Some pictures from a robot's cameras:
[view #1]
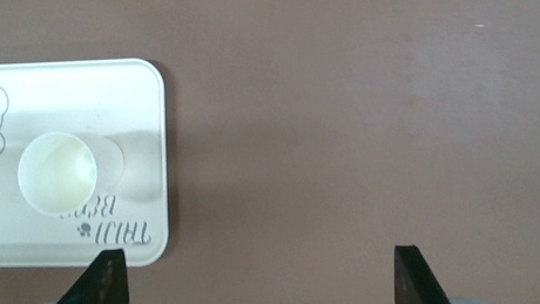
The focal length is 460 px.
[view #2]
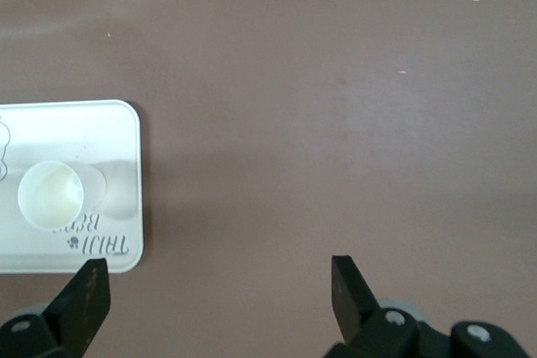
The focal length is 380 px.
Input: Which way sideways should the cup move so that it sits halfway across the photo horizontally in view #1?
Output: right
